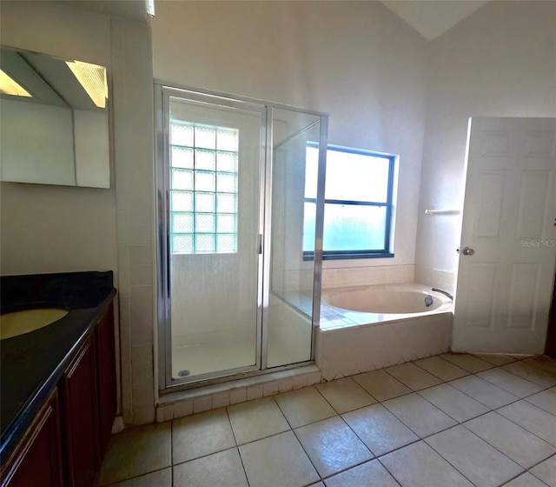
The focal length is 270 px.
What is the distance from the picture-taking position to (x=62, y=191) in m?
1.21

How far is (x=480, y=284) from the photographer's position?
2.35 m

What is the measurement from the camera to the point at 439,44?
2898mm

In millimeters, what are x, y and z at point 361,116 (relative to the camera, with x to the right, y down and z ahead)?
(879, -1335, 2779)

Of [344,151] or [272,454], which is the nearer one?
[272,454]

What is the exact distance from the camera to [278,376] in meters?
1.84

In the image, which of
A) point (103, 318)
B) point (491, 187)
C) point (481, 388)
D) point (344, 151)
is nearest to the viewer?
point (103, 318)

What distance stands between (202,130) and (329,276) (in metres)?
1.87

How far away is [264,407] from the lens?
1.66 metres

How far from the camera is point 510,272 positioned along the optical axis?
2.33m

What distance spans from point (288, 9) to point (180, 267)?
2.44m

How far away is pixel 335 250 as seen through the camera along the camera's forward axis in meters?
2.94

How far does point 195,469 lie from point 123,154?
1.54 m

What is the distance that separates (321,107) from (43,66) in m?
2.14

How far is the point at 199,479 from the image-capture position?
1.19m

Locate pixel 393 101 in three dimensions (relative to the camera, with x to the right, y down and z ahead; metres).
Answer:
(1.27, -1.56, 2.91)

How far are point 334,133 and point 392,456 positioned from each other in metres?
2.56

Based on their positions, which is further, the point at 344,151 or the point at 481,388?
the point at 344,151

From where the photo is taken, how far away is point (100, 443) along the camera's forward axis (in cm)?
109

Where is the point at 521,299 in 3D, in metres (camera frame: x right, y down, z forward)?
(2.16, 0.50, 2.34)

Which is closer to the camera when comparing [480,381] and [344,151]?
[480,381]

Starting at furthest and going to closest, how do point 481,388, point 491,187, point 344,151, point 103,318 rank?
1. point 344,151
2. point 491,187
3. point 481,388
4. point 103,318

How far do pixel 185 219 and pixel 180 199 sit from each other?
17 cm
